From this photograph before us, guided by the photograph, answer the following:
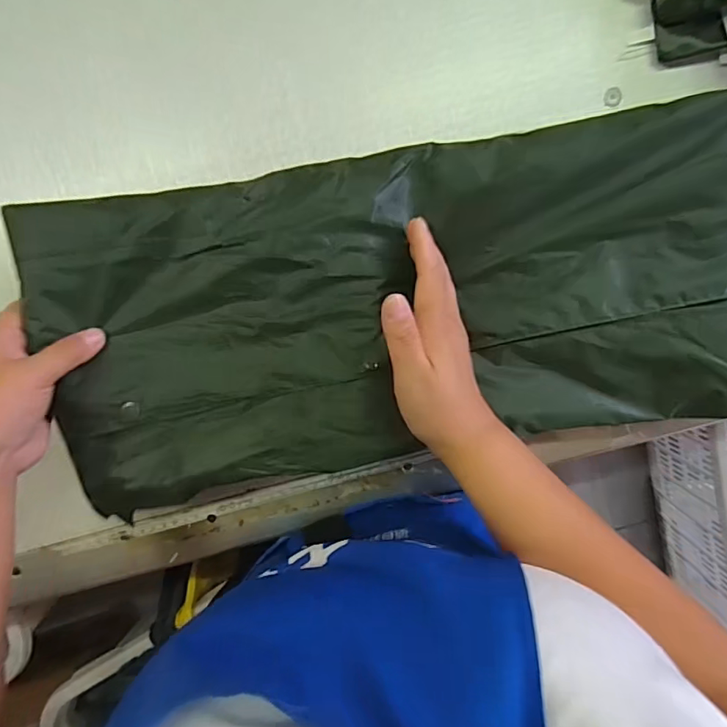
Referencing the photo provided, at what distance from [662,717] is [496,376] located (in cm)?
25.4

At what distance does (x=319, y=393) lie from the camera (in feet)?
1.255

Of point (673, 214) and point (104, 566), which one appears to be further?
point (104, 566)

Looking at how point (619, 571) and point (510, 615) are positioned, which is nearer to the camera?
point (510, 615)

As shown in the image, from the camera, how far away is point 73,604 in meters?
1.028

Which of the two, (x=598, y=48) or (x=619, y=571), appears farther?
(x=598, y=48)

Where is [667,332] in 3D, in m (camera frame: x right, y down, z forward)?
(0.227, -0.024, 0.379)

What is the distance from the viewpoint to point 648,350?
37.6cm

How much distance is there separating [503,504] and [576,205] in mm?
220

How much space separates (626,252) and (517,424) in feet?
0.494

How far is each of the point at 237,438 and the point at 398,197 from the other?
21.1cm

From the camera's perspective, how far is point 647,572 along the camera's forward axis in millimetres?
291

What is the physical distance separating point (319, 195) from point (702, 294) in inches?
11.37

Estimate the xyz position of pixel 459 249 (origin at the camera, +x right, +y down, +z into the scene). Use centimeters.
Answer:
(7.3, -8.7, 39.0)

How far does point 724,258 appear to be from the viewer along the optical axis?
0.368 m

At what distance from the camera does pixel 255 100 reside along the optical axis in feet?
1.393

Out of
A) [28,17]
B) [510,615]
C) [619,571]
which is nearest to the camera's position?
[510,615]

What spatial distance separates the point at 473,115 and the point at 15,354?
1.259 ft

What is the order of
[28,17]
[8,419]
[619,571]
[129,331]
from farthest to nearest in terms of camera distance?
[28,17] → [129,331] → [8,419] → [619,571]

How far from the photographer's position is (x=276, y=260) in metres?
0.373

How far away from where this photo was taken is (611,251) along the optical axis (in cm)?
37.7

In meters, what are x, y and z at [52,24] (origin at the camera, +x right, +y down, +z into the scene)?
(-0.247, -0.270, 0.420)

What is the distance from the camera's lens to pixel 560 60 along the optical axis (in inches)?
16.31
